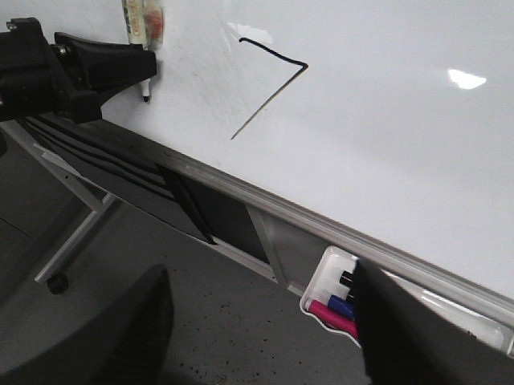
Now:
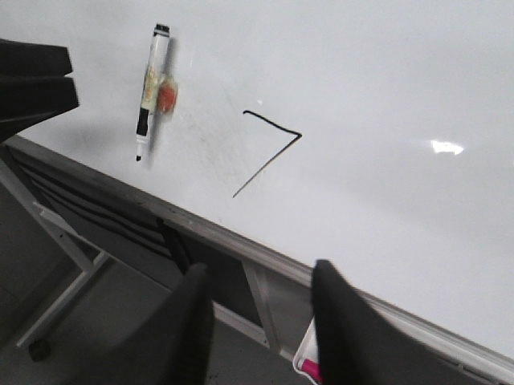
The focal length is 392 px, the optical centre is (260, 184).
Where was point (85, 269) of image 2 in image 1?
[95, 209]
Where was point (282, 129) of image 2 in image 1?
[285, 59]
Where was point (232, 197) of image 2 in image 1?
[230, 139]
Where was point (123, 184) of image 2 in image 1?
[113, 125]
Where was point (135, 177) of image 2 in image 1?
[124, 117]
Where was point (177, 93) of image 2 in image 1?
[163, 20]
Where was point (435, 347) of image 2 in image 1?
[451, 297]
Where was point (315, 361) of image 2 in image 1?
[324, 303]
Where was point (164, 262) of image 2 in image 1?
[168, 204]
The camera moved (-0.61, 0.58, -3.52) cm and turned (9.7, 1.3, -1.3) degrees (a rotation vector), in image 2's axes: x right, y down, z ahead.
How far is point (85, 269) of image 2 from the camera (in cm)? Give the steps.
Match in image 1: (95, 209)
Lens distortion: small
With the camera's turn undone = (95, 209) rotated by (-9.7, -1.3, 1.3) degrees = (79, 274)
Disparity in x = 79 - 85 = -6 px, too small to triangulate
Estimated depth ~ 134.5 cm
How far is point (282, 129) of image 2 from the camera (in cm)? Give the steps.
Match in image 1: (285, 59)
Lens distortion: small
With the camera's turn undone = (285, 59) rotated by (-9.7, -1.3, 1.3) degrees = (277, 130)
Disparity in x = 277 - 282 = -5 px, too small to triangulate
Estimated depth ~ 35.1 cm
